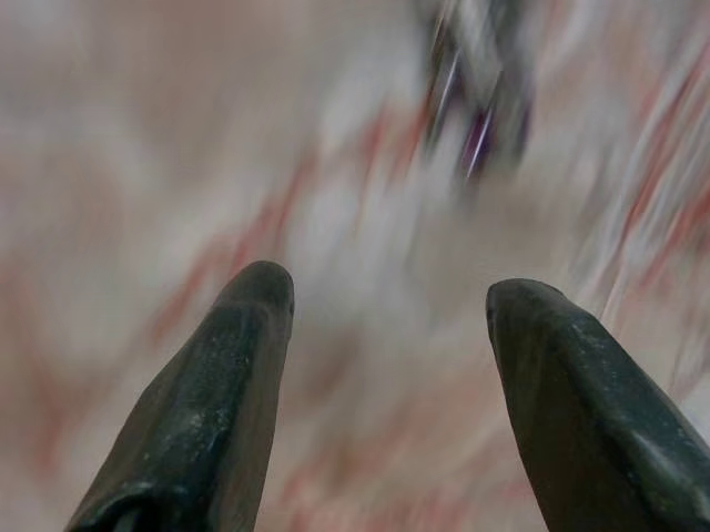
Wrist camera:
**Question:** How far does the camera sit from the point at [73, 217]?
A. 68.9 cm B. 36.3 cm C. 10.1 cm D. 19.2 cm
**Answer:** C

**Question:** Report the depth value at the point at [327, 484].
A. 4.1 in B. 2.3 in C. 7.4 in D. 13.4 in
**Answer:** C

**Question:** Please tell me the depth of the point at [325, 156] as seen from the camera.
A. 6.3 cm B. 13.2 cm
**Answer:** B

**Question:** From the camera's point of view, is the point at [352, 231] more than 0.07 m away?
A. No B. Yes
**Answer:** B

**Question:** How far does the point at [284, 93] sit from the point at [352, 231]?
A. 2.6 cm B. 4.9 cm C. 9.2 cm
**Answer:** B

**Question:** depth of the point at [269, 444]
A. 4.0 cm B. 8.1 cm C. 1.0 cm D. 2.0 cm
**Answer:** B

